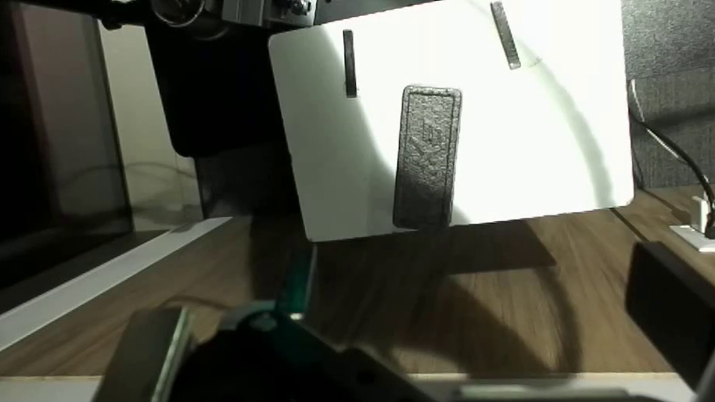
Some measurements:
Prompt: If I'm looking through this camera, how far away is the white-topped bench at (537, 150)?
Options: 29.0 centimetres | 49.6 centimetres
Response: 49.6 centimetres

Prompt: Which is farther out, point (75, 154) or point (273, 288)?
Options: point (75, 154) | point (273, 288)
Response: point (75, 154)

Prompt: Looking at this photo, would you say the wood panelling at (601, 267) is nearer to the camera than point (236, 207)?
Options: Yes | No
Response: Yes

